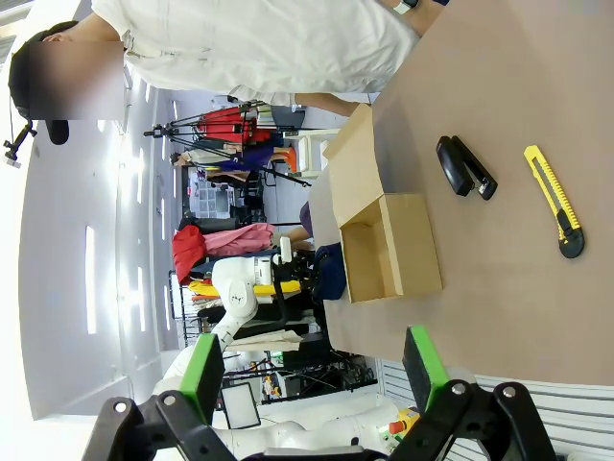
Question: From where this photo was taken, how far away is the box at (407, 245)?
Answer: 0.58m

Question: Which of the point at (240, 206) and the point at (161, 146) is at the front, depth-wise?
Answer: the point at (161, 146)

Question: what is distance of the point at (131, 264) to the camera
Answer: 4.86m

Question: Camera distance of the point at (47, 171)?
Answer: 2.19m

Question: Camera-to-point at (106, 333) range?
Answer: 3.35m

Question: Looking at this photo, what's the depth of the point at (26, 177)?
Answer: 1.84m

